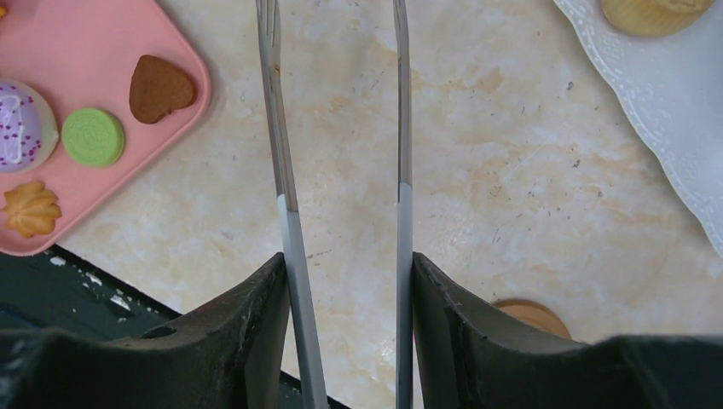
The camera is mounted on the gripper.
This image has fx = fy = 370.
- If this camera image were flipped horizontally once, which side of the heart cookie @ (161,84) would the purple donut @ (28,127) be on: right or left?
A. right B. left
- A
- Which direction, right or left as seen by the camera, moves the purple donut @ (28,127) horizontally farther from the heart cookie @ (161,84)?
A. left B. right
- A
